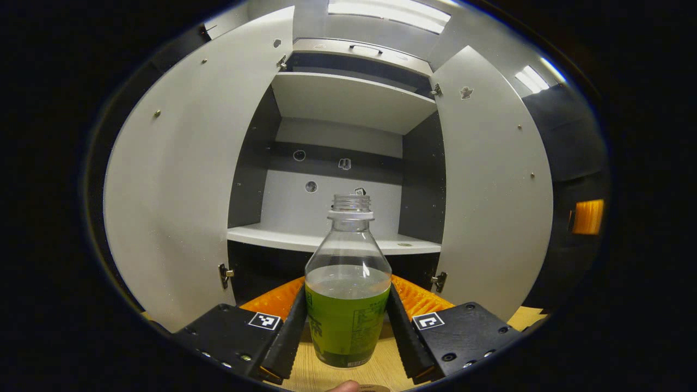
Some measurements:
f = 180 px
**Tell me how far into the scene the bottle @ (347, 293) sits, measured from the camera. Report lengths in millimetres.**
87

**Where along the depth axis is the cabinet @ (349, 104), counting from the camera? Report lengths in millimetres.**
483

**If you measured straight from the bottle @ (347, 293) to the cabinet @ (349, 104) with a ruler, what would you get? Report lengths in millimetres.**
564

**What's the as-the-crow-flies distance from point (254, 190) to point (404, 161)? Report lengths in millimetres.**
537

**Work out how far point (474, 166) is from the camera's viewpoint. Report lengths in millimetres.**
297

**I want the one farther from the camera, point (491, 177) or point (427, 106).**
point (427, 106)

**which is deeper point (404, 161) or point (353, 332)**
point (404, 161)

